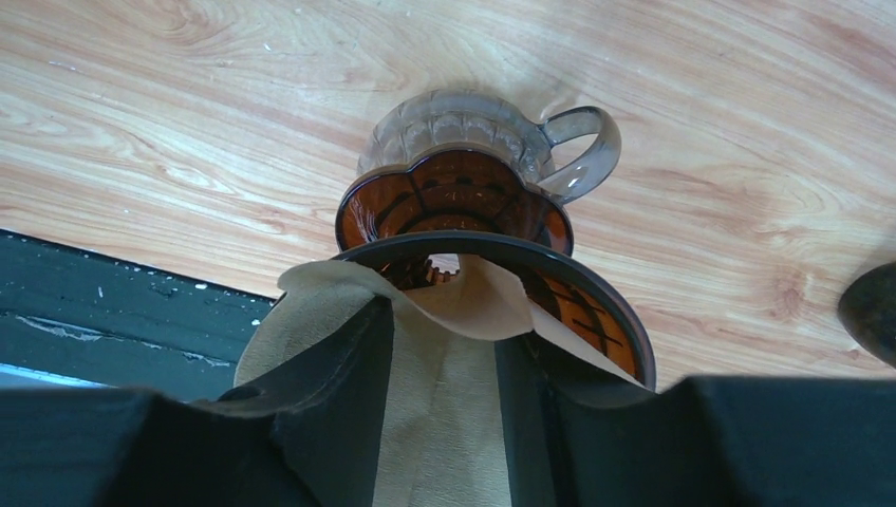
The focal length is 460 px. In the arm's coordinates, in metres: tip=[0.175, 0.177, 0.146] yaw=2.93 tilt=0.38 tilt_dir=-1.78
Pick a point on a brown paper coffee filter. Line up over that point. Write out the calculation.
Brown paper coffee filter: at (443, 464)
Spot straight below the gripper: (425, 305)
Offset right in the picture ~ 0.006 m
Offset up in the picture ~ -0.031 m
Picture right, in the arm's axes = (cos(yaw), sin(yaw)) = (cos(2.93), sin(2.93)) = (-0.978, 0.210)
Picture up, in the arm's axes = (-sin(yaw), cos(yaw)) = (-0.210, -0.978)
Move = offset right * picture right + offset up * picture up = 0.006 * (-0.978, 0.210) + (-0.031) * (-0.210, -0.978) = (0.001, 0.032) m
Goal = tip + move = (0.175, 0.177) + (0.001, 0.032) = (0.176, 0.209) m
Distance to move = sqrt(0.001**2 + 0.032**2) = 0.032 m
Already lined up (within 0.02 m)? 0.032 >= 0.02, so no
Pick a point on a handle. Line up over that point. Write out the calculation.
Handle: at (574, 180)
Spot straight below the gripper: (425, 305)
Offset right in the picture ~ 0.057 m
Offset up in the picture ~ 0.026 m
Picture right, in the arm's axes = (cos(yaw), sin(yaw)) = (cos(2.93), sin(2.93)) = (-0.978, 0.210)
Picture up, in the arm's axes = (-sin(yaw), cos(yaw)) = (-0.210, -0.978)
Move = offset right * picture right + offset up * picture up = 0.057 * (-0.978, 0.210) + 0.026 * (-0.210, -0.978) = (-0.061, -0.013) m
Goal = tip + move = (0.175, 0.177) + (-0.061, -0.013) = (0.114, 0.164) m
Distance to move = sqrt((-0.061)**2 + (-0.013)**2) = 0.062 m
Already lined up (within 0.02 m)? 0.062 >= 0.02, so no
